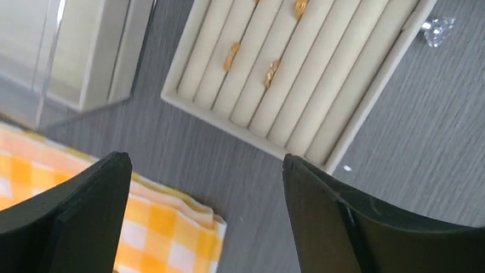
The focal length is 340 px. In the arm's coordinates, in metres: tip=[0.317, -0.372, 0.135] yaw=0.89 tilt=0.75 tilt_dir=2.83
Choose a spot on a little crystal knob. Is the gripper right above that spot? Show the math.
Little crystal knob: pixel (436, 29)
Spot straight below the gripper: (251, 119)
Gap right in the picture: about 0.110 m
Gap up in the picture: about 0.061 m
Picture right, in the arm's axes = (cos(yaw), sin(yaw)) = (cos(0.89), sin(0.89)) = (0.629, 0.777)
Picture up, in the arm's axes = (-sin(yaw), cos(yaw)) = (-0.777, 0.629)
Move = gap right * picture right + gap up * picture up = 0.110 * (0.629, 0.777) + 0.061 * (-0.777, 0.629) = (0.022, 0.124) m
Target = tip + move = (0.317, -0.372) + (0.022, 0.124) = (0.339, -0.248) m
Length of the move = sqrt(0.022^2 + 0.124^2) = 0.126 m
Lined up (within 0.02 m)? 0.126 >= 0.02, so no
